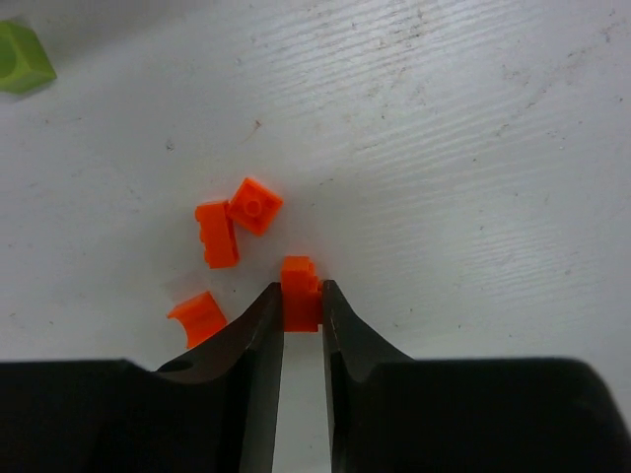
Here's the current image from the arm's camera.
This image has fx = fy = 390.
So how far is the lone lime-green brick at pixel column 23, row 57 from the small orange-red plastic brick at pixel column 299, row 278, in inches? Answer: Looks like 4.4 in.
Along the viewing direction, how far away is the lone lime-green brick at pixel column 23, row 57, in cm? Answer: That's 12.0 cm.
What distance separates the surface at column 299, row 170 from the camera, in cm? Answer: Roughly 14.1 cm.
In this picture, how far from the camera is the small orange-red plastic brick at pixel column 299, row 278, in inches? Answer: Somewhere near 5.6 in.
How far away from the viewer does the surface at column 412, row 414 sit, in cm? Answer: Its depth is about 3.1 cm.
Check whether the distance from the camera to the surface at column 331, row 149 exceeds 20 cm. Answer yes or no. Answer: No.
